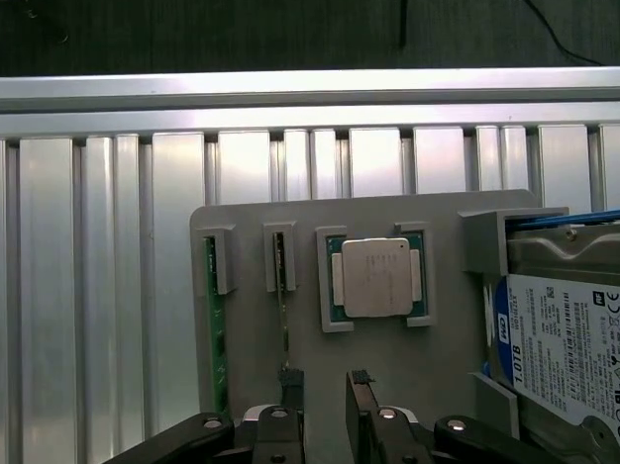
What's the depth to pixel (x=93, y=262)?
23.0 centimeters
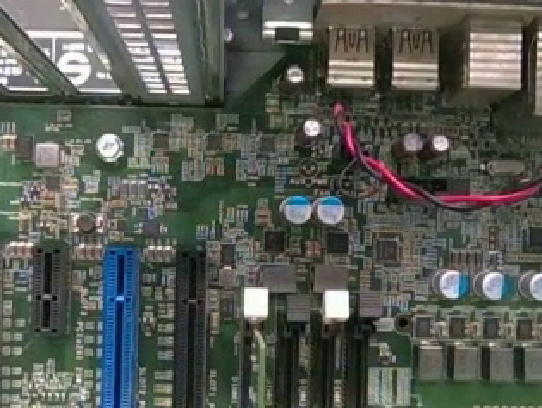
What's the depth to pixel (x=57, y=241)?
19.9 centimeters
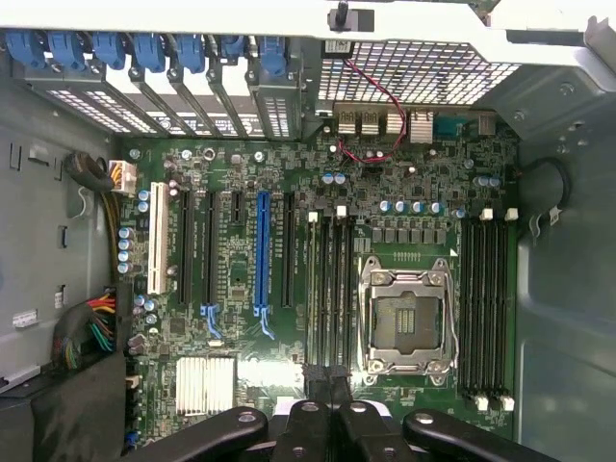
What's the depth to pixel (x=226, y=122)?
27.1 centimeters
